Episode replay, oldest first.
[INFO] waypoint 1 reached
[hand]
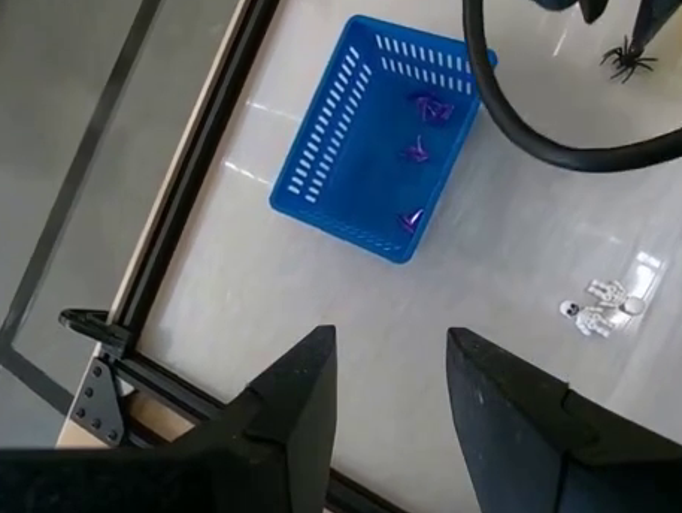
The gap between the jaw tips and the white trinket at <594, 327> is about 26.8 cm.
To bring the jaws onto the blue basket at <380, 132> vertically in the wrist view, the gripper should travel 2.2 cm up.
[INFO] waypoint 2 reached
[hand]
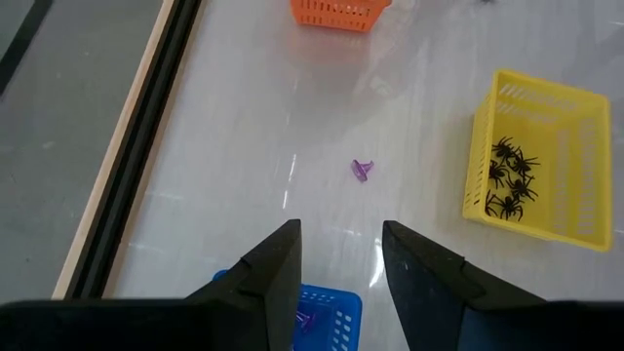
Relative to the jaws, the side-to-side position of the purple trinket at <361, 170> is 3.6 cm right.
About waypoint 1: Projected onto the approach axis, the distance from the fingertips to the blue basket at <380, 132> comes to 30.3 cm.
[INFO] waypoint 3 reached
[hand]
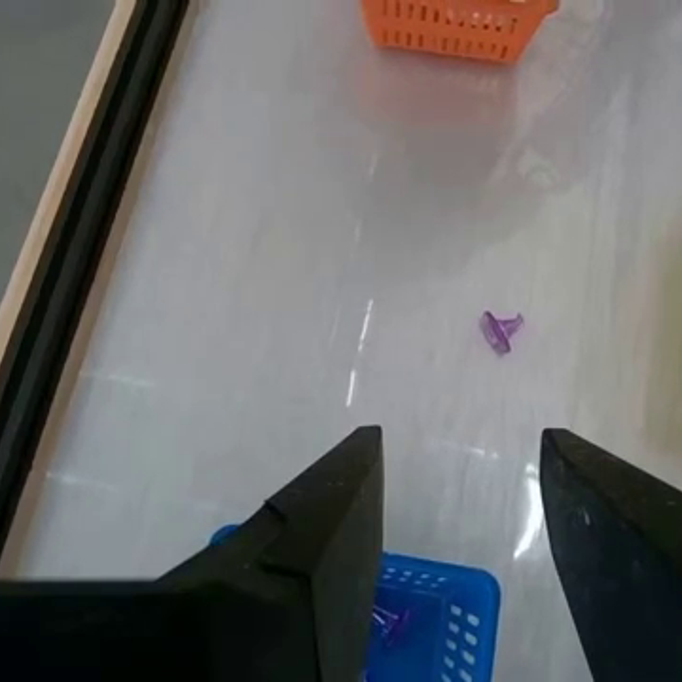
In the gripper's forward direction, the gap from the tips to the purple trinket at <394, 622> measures 12.2 cm.
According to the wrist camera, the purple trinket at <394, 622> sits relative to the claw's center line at 15.7 cm down.
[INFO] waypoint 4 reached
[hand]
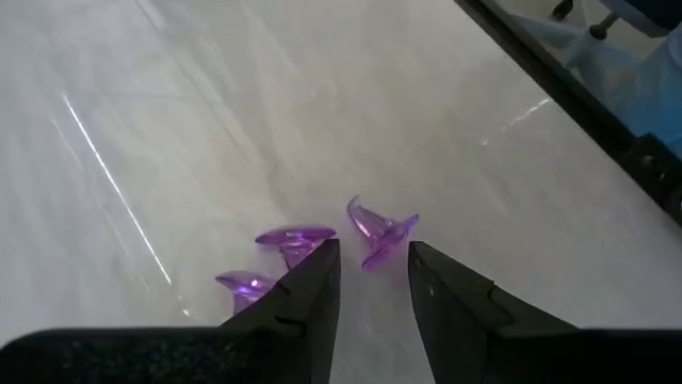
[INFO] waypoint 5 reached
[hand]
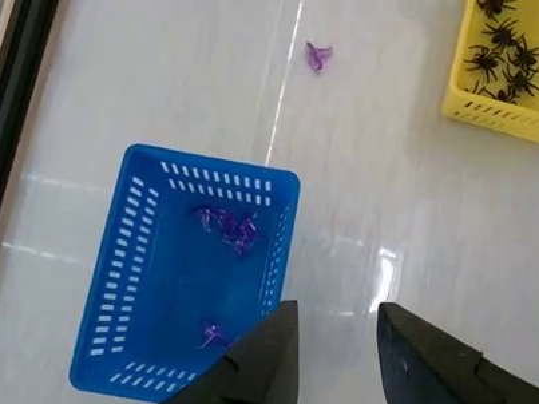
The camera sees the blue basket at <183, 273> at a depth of 31.6 cm.
